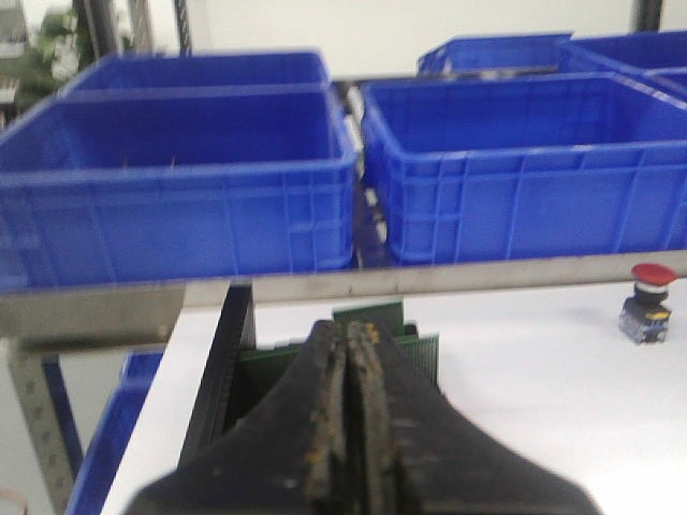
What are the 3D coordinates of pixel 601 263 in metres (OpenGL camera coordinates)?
(0.316, -0.034, -0.655)

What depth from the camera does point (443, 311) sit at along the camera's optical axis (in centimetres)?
60.7

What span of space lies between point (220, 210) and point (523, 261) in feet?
1.19

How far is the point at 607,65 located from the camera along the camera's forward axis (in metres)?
0.95

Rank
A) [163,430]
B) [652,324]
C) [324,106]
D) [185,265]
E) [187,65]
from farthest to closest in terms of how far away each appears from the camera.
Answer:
[187,65] > [324,106] > [185,265] > [652,324] > [163,430]

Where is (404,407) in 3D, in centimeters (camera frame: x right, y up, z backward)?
(0.9, -2.5, -7.7)

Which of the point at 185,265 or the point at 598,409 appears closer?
the point at 598,409

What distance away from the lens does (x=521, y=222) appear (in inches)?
24.67

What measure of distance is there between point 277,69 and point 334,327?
3.277 ft

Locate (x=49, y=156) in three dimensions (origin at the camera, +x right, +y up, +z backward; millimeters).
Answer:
(-393, 106, -713)

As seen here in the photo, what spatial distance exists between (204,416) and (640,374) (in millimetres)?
401

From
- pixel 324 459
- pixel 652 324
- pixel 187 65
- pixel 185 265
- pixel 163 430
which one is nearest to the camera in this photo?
pixel 324 459

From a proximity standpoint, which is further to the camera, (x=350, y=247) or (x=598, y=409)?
(x=350, y=247)

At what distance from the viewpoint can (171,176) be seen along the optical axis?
21.30 inches

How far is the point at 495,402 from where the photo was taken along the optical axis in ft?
1.53

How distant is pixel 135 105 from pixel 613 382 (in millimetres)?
709

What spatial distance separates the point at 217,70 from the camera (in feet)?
3.37

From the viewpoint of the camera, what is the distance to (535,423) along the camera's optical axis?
443 millimetres

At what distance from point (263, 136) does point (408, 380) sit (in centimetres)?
78.3

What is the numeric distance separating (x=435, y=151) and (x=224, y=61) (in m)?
0.45

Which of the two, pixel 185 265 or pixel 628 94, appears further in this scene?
pixel 628 94

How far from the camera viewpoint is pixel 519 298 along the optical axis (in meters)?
0.63

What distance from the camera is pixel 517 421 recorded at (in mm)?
446
